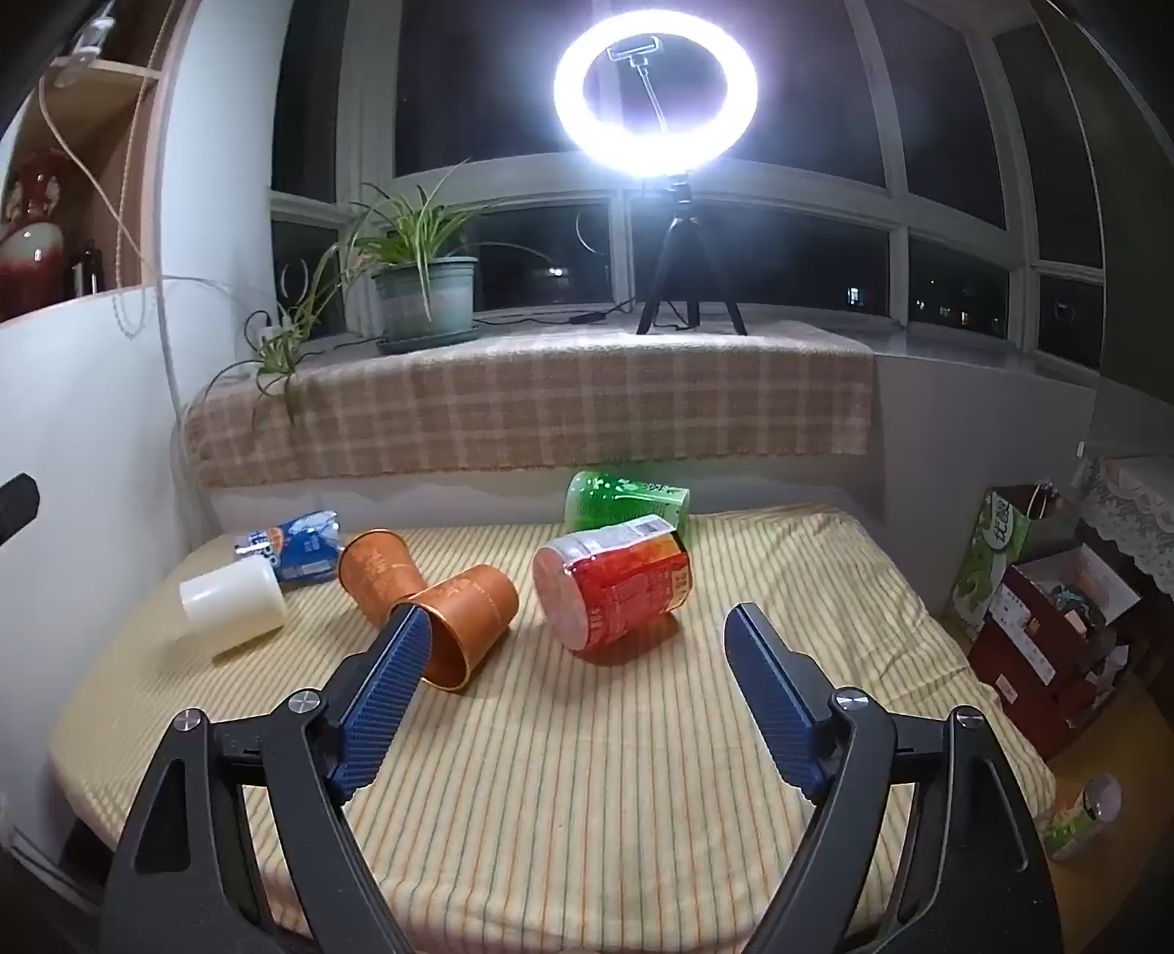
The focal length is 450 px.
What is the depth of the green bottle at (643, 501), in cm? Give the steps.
Actual size ≈ 12.0 cm
Opposite edges: (566, 501), (688, 501)
Apparent size = 688 - 566 = 122 px
Distance = focal length * actual size / apparent size = 450 * 12.0 / 122 = 44.3 cm
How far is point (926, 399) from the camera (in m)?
0.46
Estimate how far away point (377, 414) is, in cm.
48.0
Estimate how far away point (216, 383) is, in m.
0.54
